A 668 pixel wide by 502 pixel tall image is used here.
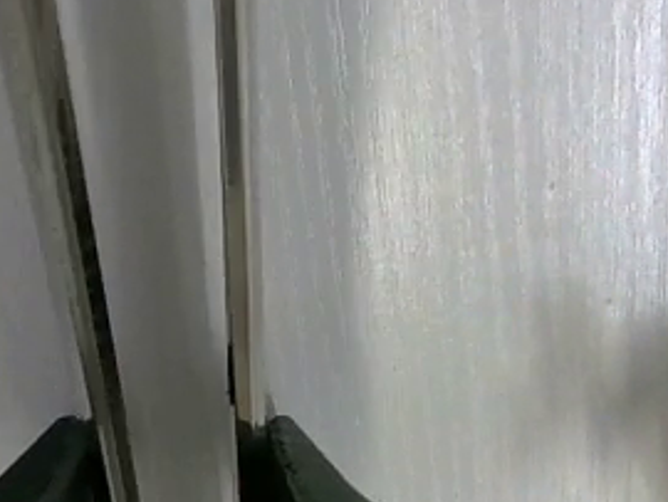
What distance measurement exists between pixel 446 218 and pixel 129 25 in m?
0.05

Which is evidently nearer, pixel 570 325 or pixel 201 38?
pixel 201 38

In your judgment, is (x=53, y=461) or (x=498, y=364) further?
(x=498, y=364)

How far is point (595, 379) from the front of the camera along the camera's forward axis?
0.496 feet

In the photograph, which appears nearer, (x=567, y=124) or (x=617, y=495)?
(x=567, y=124)

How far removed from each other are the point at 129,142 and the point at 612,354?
0.08 metres

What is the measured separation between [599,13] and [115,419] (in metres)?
0.09

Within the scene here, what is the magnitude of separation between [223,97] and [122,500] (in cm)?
6.7

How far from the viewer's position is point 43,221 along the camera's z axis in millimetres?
130

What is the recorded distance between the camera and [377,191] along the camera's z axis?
13.5 centimetres

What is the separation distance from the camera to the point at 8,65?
0.397 feet

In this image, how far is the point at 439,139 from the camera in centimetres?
13.3

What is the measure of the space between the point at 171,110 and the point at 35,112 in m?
0.02

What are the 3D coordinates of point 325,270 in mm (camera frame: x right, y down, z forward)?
(-2, 3, 138)

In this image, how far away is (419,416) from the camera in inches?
5.90

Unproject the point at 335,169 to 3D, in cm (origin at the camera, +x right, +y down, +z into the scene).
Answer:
(0.0, -1.1, 13.3)

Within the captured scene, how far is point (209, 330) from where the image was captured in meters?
0.14

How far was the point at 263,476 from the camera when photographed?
0.379 ft

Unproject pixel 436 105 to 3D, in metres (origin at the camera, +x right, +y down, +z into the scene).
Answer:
(0.013, -0.019, 0.131)

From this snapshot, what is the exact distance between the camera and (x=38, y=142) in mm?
125

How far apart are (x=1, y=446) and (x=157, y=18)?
0.07 metres
